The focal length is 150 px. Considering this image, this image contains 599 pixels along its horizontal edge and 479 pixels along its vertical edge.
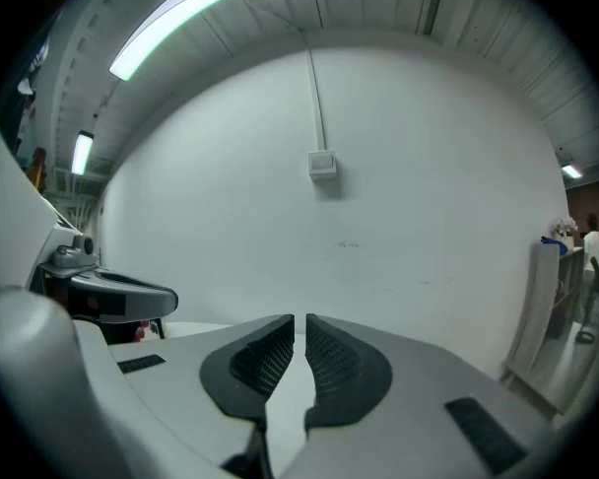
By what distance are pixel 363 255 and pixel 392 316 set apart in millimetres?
239

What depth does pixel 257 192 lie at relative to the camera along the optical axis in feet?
1.815

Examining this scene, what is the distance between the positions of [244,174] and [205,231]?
0.313 meters

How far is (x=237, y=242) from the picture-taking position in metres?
0.573

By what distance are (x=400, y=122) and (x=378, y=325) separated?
75.4 centimetres

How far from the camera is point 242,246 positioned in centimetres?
56.7

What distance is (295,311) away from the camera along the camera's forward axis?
19.95 inches

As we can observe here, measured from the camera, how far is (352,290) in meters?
0.461

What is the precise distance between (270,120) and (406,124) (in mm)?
557

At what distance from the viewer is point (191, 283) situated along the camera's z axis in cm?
64.5

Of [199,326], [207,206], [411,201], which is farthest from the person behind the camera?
[207,206]

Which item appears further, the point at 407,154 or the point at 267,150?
the point at 267,150

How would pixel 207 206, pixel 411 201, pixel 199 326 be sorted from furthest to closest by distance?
pixel 207 206 → pixel 199 326 → pixel 411 201

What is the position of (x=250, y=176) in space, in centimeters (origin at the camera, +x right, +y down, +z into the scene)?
(-19.7, -25.4, 56.3)

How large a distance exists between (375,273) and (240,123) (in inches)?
33.97

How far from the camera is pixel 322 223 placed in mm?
491

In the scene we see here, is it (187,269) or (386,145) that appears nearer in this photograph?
(386,145)

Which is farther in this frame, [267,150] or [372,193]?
[267,150]

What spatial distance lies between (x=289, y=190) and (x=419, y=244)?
48.3cm

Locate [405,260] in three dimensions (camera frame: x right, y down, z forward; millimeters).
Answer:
(343, 68, 420)

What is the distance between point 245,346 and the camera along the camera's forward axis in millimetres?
60

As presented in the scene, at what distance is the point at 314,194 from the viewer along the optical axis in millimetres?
499

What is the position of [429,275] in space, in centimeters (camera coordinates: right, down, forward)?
(43.2, 11.9, 39.6)
